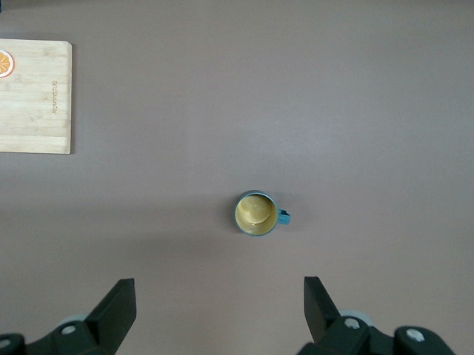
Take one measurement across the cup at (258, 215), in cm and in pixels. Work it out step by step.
Physical span ≈ 9.2 cm
Edge pixels: (243, 232), (273, 200)
Span in the image = sqrt((273 - 243)^2 + (232 - 200)^2) = 44 px
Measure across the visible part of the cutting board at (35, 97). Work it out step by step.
Physical span ≈ 23.6 cm
Edge pixels: (35, 41), (35, 152)
Span in the image = 152 - 41 = 111 px
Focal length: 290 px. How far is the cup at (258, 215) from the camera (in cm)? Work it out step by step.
Depth = focal length * physical span / span in the image = 290 * 9.2 / 44 = 60.6 cm
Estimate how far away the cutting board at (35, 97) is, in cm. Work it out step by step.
Depth = focal length * physical span / span in the image = 290 * 23.6 / 111 = 61.7 cm
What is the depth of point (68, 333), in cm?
10.2
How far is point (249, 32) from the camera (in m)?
0.601
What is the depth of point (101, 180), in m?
0.626
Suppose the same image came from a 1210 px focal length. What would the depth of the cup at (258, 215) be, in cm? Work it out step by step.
Depth = focal length * physical span / span in the image = 1210 * 9.2 / 44 = 253.0 cm
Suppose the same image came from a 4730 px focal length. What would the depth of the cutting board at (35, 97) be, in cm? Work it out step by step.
Depth = focal length * physical span / span in the image = 4730 * 23.6 / 111 = 1005.7 cm
